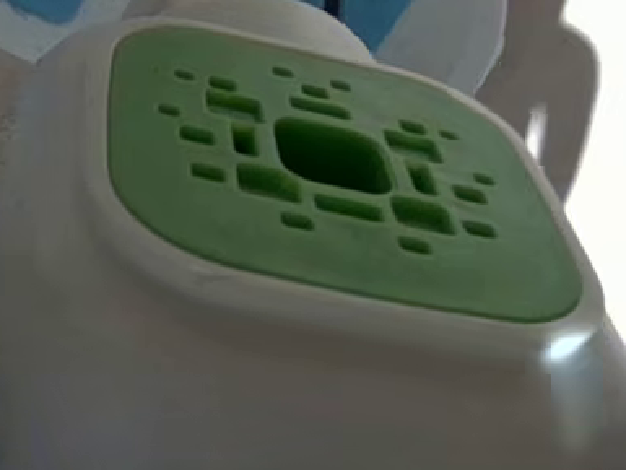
Tell me how far into the scene pixel (592, 176) sits, measured from the camera. In mm, please. Return JSON.
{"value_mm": 216}
Check whether the distance from the camera to pixel (576, 165) exceeds 90 mm. Return JSON.
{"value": true}
Say whether pixel (517, 18) is located less than 440 mm from the camera that shot this. Return JSON.
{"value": true}
